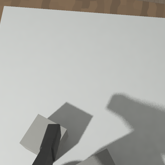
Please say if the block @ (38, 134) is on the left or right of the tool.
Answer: left
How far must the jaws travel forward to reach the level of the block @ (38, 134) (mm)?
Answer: approx. 21 mm
